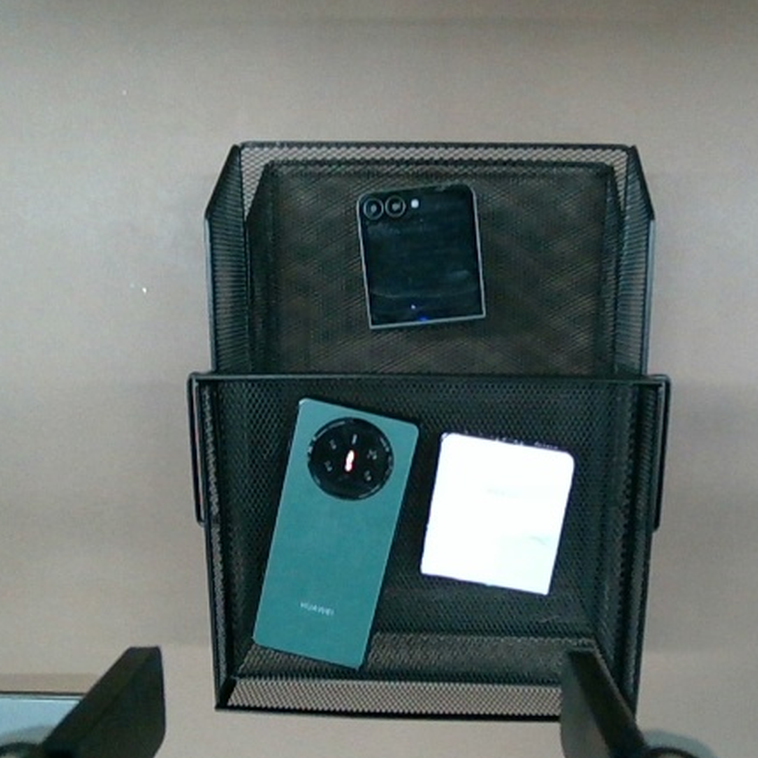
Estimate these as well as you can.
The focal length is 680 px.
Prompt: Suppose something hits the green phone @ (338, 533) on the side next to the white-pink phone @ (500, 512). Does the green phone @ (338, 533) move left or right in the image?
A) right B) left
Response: B

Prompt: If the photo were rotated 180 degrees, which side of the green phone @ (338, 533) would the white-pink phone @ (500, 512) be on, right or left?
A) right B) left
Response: B

